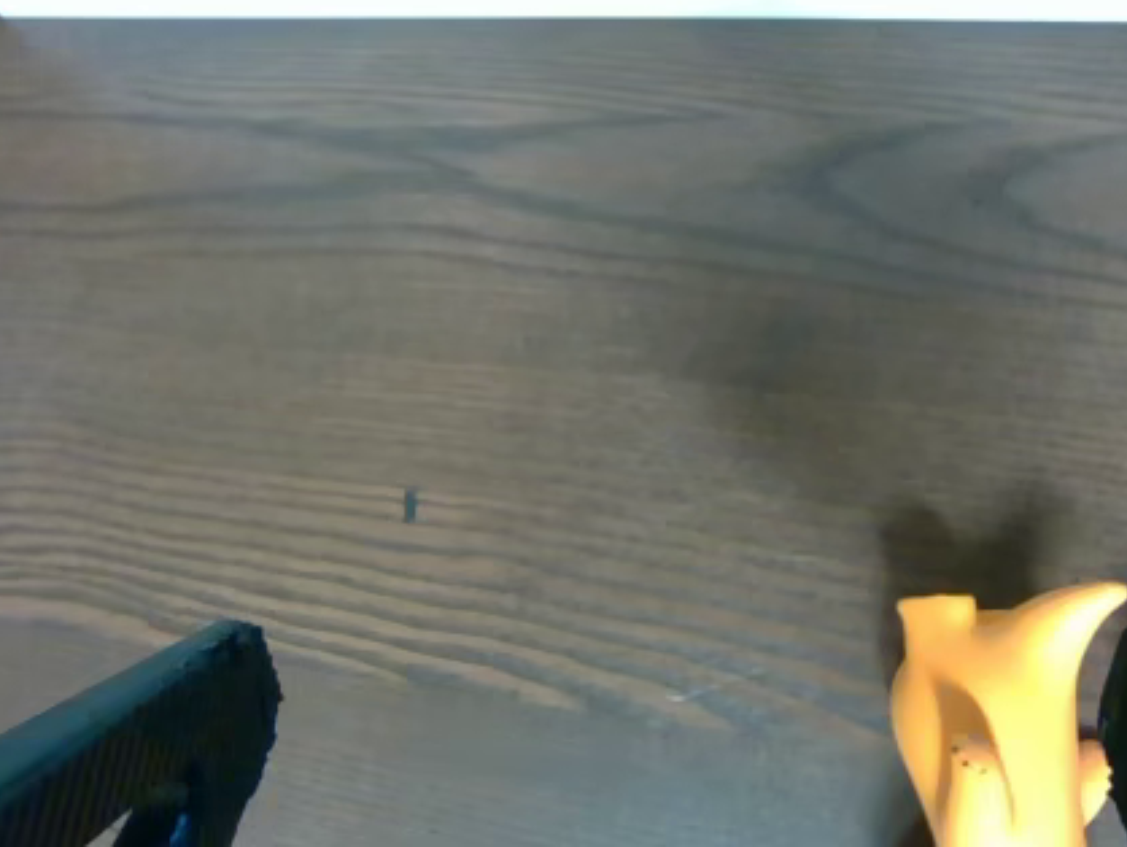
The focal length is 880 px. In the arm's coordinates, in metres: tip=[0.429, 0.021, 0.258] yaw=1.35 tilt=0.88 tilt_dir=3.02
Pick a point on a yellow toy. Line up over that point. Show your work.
Yellow toy: pixel (1009, 780)
Spot straight below the gripper: (752, 730)
Offset right in the image ≈ 0.078 m
Offset up in the image ≈ -0.015 m
Image right, in the arm's axes = (cos(yaw), sin(yaw)) = (cos(1.35), sin(1.35)) = (0.219, 0.976)
Image up, in the arm's axes = (-sin(yaw), cos(yaw)) = (-0.976, 0.219)
Move = offset right × image right + offset up × image up = 0.078 × (0.219, 0.976) + (-0.015) × (-0.976, 0.219) = (0.032, 0.073) m
Goal = tip + move = (0.429, 0.021) + (0.032, 0.073) = (0.461, 0.094) m
Length of the move = √(0.032² + 0.073²) = 0.080 m
Lined up already (within 0.02 m)? 0.080 ≥ 0.02, so no
